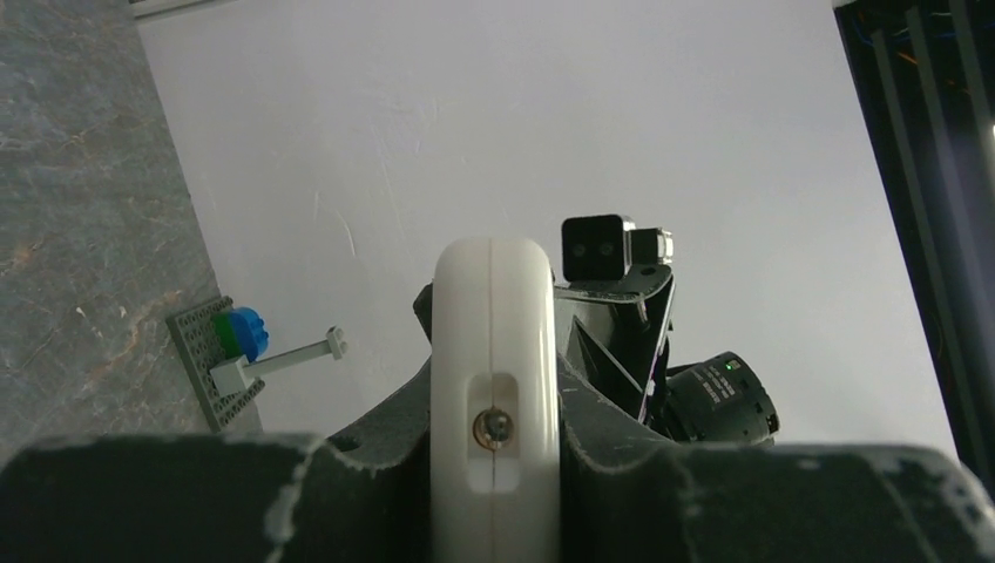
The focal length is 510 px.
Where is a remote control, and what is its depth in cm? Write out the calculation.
Pixel: (492, 316)
Opposite edges: (430, 400), (557, 400)
Size in the image = 557 - 430 = 127 px
True size ≈ 1.9 cm
Distance from the camera = focal length · true size / size in the image = 510 · 1.9 / 127 = 7.6 cm
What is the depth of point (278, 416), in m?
0.670
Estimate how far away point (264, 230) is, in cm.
67.1
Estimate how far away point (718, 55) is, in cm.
71.9
